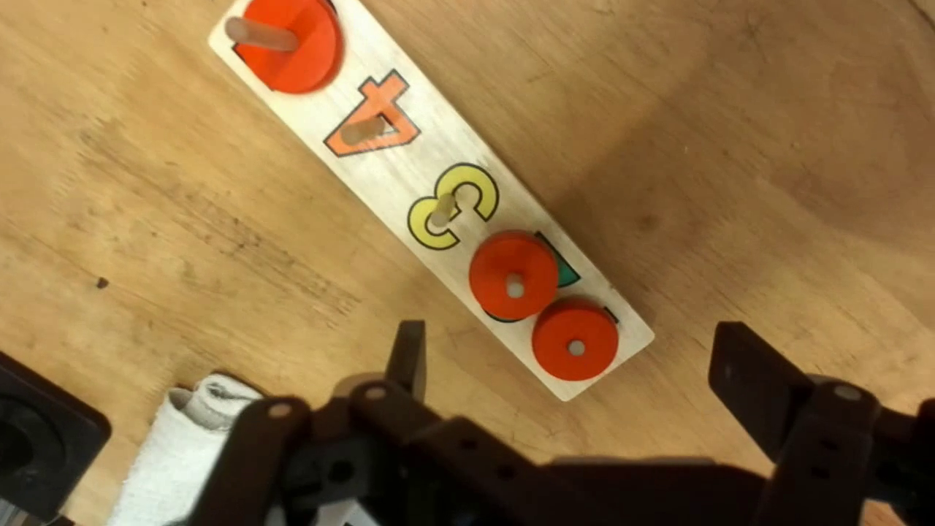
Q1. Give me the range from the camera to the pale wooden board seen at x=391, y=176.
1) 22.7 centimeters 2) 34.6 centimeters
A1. 1) 22.7 centimeters

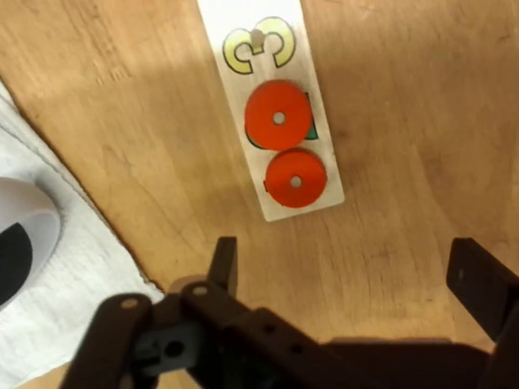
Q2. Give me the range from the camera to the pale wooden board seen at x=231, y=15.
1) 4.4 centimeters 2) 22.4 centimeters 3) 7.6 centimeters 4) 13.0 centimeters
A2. 2) 22.4 centimeters

